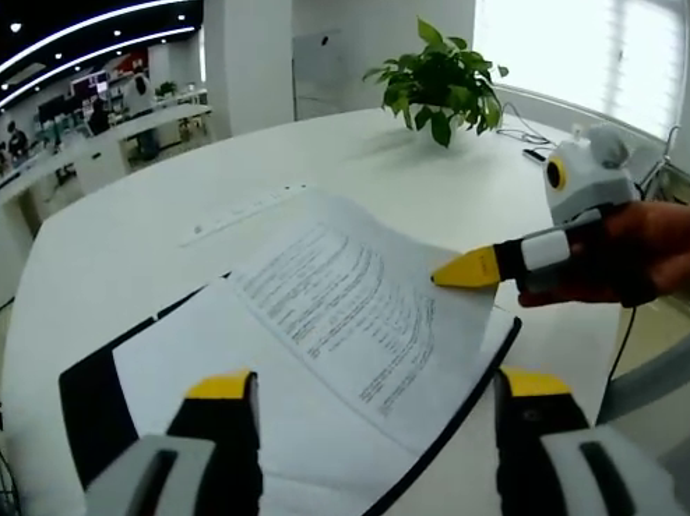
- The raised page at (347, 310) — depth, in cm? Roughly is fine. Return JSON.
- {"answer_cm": 31}
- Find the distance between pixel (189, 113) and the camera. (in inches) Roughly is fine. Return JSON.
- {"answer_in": 73}
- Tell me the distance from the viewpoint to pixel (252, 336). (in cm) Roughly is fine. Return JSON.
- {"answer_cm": 29}
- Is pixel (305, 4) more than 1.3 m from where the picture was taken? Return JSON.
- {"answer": true}
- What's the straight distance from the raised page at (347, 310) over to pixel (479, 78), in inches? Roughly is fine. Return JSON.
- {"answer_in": 30}
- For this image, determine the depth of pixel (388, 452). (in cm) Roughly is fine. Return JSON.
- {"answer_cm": 19}
